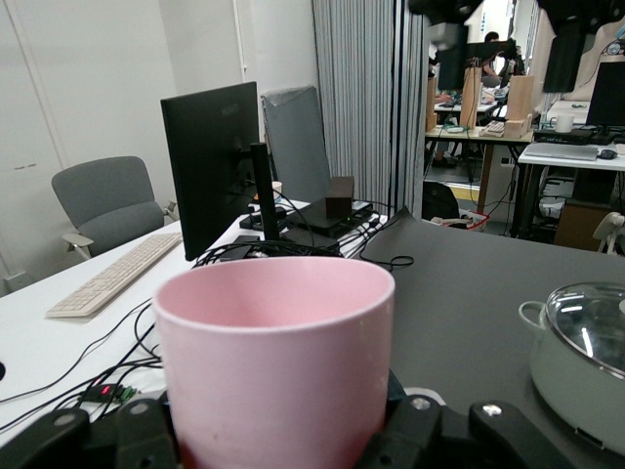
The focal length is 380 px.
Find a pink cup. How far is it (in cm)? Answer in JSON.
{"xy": [276, 344], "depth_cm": 8.0}
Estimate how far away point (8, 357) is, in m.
0.771
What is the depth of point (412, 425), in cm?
10.1
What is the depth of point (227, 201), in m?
0.916
